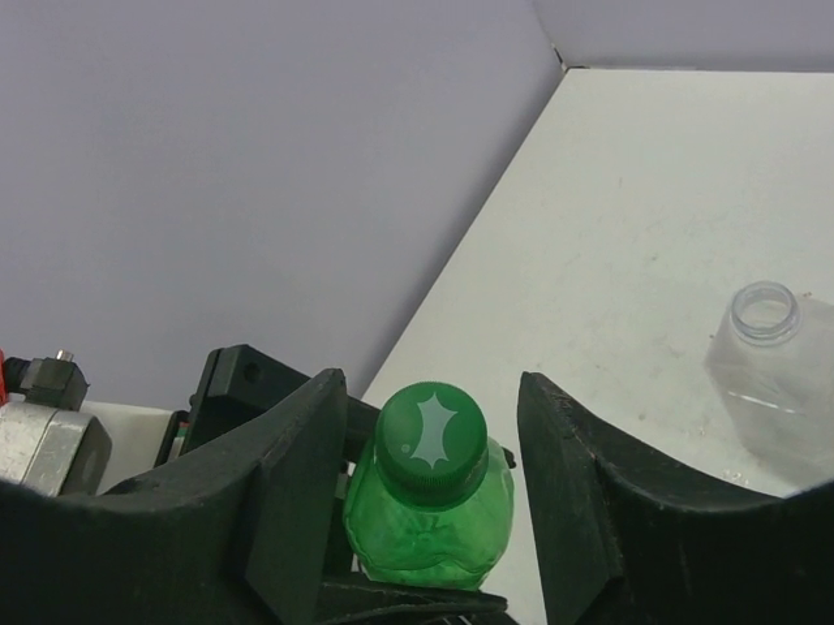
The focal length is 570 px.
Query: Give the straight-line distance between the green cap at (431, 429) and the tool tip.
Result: ~0.013 metres
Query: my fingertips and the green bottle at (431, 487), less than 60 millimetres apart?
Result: yes
